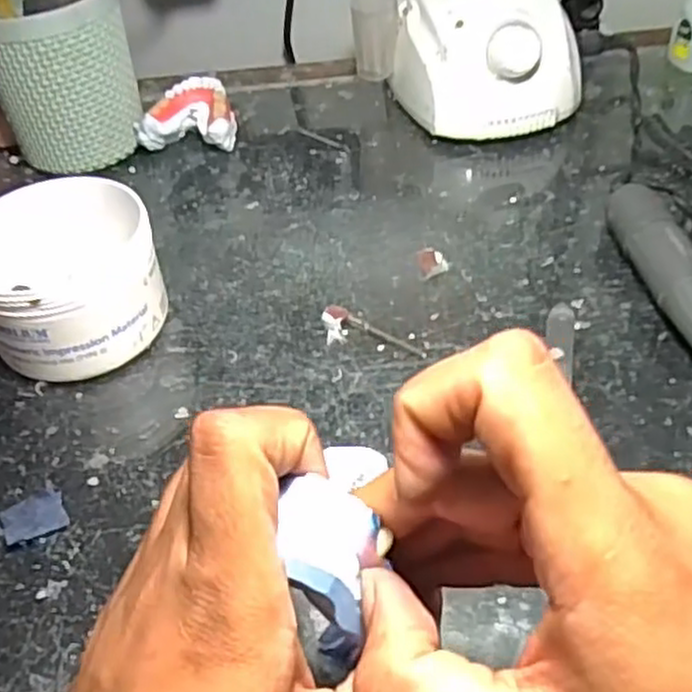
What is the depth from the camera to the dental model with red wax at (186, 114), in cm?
51.9
